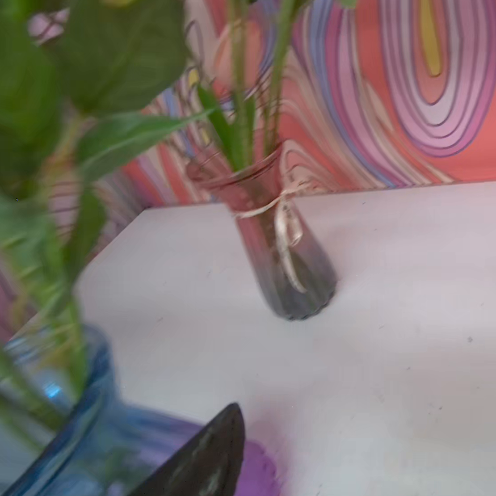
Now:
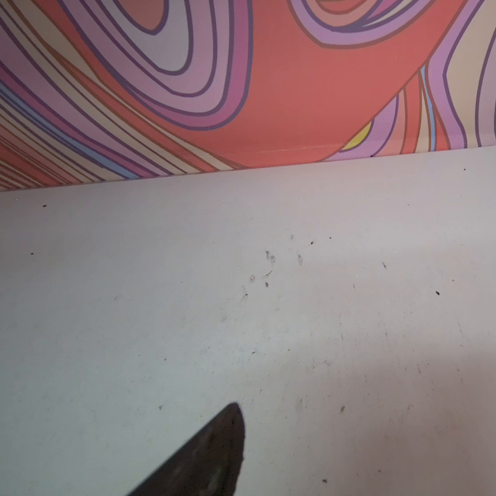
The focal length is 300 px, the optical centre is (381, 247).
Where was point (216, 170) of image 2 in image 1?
[442, 182]
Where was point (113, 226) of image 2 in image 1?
[407, 216]
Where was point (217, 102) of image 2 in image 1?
[456, 140]
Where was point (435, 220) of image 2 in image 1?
out of view
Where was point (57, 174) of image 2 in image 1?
[354, 184]
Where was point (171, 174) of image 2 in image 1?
[414, 184]
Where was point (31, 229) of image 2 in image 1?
[365, 215]
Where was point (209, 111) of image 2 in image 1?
[449, 146]
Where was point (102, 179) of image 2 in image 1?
[376, 187]
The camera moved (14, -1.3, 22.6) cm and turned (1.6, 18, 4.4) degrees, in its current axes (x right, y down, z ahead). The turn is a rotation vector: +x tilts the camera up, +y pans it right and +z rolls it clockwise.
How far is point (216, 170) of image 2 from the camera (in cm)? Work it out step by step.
Match in image 1: (442, 182)
Lens distortion: small
Corrected for the turn = (442, 182) rotated by (-1.6, -18, -4.4) degrees = (342, 191)
Shift in x = 342 − 216 = 126 px
Pixels from centre = 342 − 381 = -39 px
Depth = (focal length × move right − pixels from centre × move ahead) ÷ shift = (300 × 14 − (-39) × 22.6) ÷ 126 = (4200 − (-881.4)) ÷ 126 = 5081.4 ÷ 126 = 40.3 cm
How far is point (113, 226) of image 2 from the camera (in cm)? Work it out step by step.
Match in image 1: (407, 216)
Lens distortion: small
Corrected for the turn = (407, 216) rotated by (-1.6, -18, -4.4) degrees = (309, 226)
Shift in x = 309 − 113 = 196 px
Pixels from centre = 309 − 381 = -72 px
Depth = (focal length × move right − pixels from centre × move ahead) ÷ shift = (300 × 14 − (-72) × 22.6) ÷ 196 = (4200 − (-1627.2)) ÷ 196 = 5827.2 ÷ 196 = 29.7 cm
